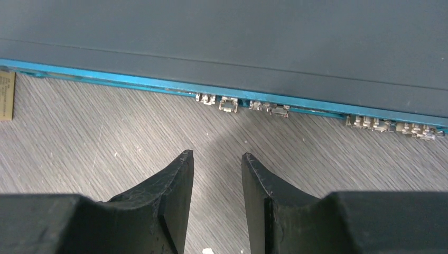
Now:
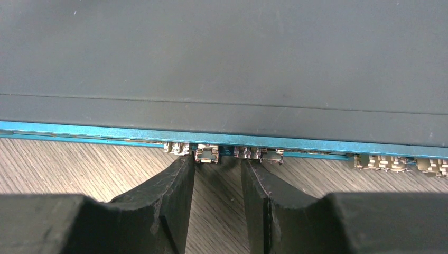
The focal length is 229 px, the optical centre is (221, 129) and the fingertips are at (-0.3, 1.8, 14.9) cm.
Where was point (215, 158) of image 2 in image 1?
[234, 108]
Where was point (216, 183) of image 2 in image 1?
[234, 128]
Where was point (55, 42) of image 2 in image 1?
[110, 4]
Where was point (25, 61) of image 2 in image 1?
[88, 21]
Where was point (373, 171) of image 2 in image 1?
[363, 129]
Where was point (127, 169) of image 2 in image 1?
[165, 112]
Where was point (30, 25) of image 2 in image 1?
out of view
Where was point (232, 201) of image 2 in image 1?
[245, 143]
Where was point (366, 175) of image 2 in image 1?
[357, 133]
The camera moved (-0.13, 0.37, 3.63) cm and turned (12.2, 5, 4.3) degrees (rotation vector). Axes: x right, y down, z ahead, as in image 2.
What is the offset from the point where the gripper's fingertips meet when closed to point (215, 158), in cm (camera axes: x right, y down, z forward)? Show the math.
In image 1: (234, 108)
Lens distortion: small
With the camera's turn undone = (234, 108) rotated by (-12.2, -5, -4.3) degrees = (214, 157)
Parallax in x = 214 - 215 = -1 px, too small to triangulate
Depth by eye ≈ 12.9 cm
Right of the camera = (x - centre x) × depth / focal length = (215 - 221) × 12.9 / 229 = -0.3 cm
Down from the camera = (y - centre y) × depth / focal length = (158 - 129) × 12.9 / 229 = 1.6 cm
From the fingertips = (right, down, depth) - fingertips = (-0.3, 1.6, 12.9) - (-0.3, 1.8, 14.9) = (0.0, -0.2, -2.0) cm
If I closed now, would that point be between the fingertips? maybe
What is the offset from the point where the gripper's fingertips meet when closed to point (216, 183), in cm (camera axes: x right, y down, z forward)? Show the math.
In image 1: (234, 128)
Lens distortion: small
With the camera's turn undone = (234, 128) rotated by (-12.2, -5, -4.3) degrees = (216, 177)
Parallax in y = 177 - 183 = -6 px, too small to triangulate
Depth by eye ≈ 15.0 cm
Right of the camera = (x - centre x) × depth / focal length = (216 - 221) × 15.0 / 229 = -0.3 cm
Down from the camera = (y - centre y) × depth / focal length = (183 - 129) × 15.0 / 229 = 3.5 cm
From the fingertips = (right, down, depth) - fingertips = (-0.3, 3.5, 15.0) - (-0.3, 1.8, 14.9) = (0.0, 1.7, 0.1) cm
If I closed now, would that point be between the fingertips? maybe
